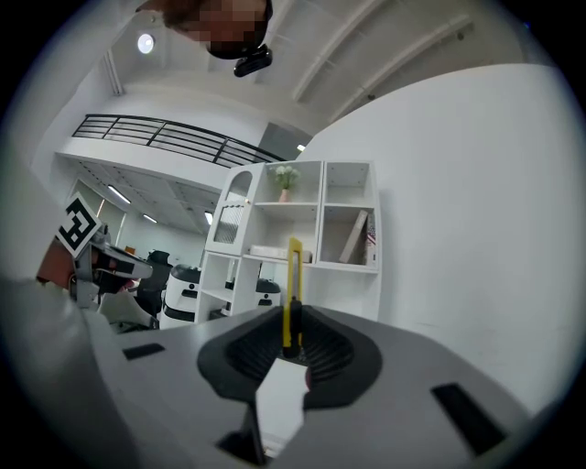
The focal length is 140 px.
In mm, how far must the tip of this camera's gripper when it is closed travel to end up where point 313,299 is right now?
1233

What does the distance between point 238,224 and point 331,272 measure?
0.809m

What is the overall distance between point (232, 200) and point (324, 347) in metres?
0.944

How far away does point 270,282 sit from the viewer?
1598 mm

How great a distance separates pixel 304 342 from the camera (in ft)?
0.320

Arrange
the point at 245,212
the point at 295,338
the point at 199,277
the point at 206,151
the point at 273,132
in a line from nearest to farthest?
1. the point at 295,338
2. the point at 245,212
3. the point at 199,277
4. the point at 206,151
5. the point at 273,132

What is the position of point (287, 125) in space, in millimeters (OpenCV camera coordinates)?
(-183, -2998, 3186)

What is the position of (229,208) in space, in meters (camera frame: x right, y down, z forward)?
(-0.418, -0.178, 0.840)

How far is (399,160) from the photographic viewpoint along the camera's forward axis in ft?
2.422

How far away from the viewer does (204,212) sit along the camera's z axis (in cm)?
314.9

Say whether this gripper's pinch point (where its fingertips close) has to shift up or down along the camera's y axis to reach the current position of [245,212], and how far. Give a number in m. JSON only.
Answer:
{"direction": "up", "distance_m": 0.188}

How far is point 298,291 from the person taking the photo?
11.4cm

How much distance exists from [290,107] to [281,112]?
0.493 meters

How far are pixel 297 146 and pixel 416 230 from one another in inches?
167.21

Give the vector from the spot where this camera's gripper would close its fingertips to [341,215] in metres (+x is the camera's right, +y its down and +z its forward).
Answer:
(0.278, -0.168, 0.657)

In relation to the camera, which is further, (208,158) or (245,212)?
(208,158)

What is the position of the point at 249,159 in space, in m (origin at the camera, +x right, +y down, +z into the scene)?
(-0.921, -1.583, 2.594)

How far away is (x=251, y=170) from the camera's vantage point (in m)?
0.881

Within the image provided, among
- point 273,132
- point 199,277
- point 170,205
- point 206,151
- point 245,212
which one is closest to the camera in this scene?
point 245,212

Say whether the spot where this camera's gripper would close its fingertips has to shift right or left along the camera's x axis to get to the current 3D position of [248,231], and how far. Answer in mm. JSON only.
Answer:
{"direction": "left", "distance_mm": 253}

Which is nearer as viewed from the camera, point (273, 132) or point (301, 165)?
point (301, 165)

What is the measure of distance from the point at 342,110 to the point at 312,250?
4.958 metres

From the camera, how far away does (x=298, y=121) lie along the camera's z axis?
3.272 m

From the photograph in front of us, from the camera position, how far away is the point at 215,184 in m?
2.069

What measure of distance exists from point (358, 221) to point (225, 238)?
0.740 m

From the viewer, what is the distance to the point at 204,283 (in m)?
0.763
